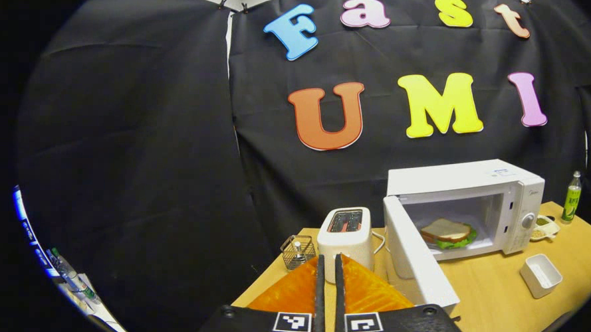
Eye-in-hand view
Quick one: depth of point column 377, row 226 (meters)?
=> 0.797m.
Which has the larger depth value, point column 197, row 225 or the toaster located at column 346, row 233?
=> Point column 197, row 225.
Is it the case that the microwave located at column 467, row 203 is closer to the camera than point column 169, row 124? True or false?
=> True.
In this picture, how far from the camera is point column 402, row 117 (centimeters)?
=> 73.2cm.
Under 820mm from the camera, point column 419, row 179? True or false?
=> True.
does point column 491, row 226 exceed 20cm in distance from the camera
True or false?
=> True.
